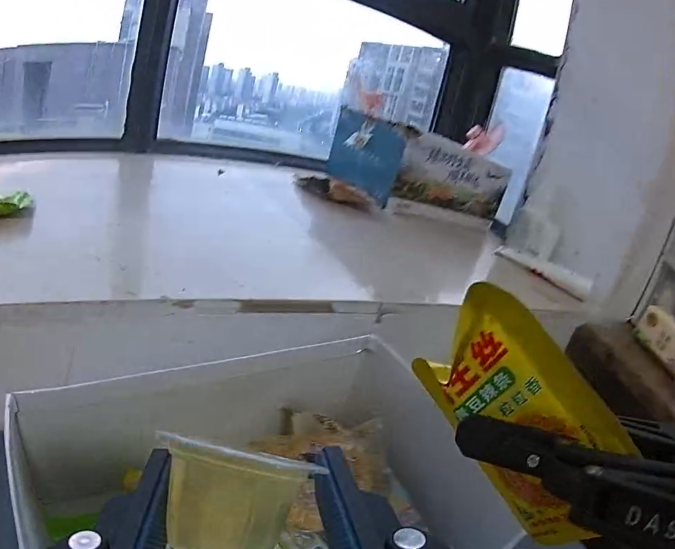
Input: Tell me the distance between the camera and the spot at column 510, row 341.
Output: 155 mm
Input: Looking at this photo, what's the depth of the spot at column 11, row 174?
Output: 484 mm
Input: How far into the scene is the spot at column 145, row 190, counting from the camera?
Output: 525 mm
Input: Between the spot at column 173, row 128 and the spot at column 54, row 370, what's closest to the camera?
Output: the spot at column 54, row 370
